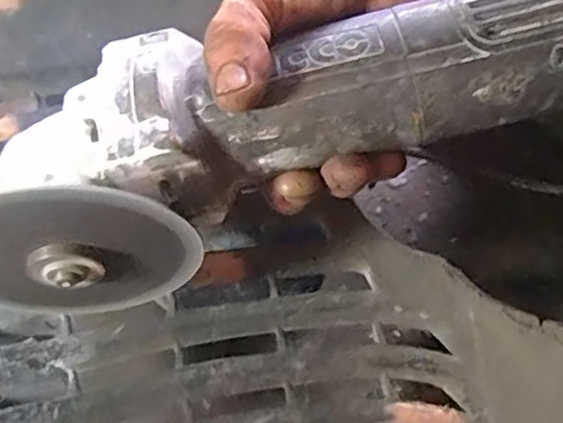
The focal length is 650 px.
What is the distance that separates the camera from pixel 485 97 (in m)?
0.237

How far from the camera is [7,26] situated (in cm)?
32.3

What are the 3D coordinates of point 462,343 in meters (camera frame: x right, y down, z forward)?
(0.088, 0.063, 0.331)

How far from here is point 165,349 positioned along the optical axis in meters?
0.368

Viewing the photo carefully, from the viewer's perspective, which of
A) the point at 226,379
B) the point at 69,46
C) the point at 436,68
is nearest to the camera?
the point at 436,68

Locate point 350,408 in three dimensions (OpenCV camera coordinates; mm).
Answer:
(37, 104, 370)

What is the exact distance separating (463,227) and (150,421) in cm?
31.4

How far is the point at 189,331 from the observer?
36.8 centimetres

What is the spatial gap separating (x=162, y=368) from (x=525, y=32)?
25.1 centimetres

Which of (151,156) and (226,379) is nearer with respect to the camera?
(151,156)

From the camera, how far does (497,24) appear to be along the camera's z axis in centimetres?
23.3

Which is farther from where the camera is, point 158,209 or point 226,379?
point 226,379

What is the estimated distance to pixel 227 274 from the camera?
0.361m

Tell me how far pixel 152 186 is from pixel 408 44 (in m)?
0.110

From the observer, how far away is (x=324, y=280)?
0.363 meters

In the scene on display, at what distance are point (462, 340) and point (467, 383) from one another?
2.3cm

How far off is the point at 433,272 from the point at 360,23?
137 mm

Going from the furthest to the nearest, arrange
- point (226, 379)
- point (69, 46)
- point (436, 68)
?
point (226, 379) > point (69, 46) > point (436, 68)

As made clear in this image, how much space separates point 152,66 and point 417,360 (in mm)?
210

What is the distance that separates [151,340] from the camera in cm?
36.3

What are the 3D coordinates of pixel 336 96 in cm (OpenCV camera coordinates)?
(2.0, -4.3, 24.0)

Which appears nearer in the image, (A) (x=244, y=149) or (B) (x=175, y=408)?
(A) (x=244, y=149)

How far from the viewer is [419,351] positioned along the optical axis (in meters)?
0.356
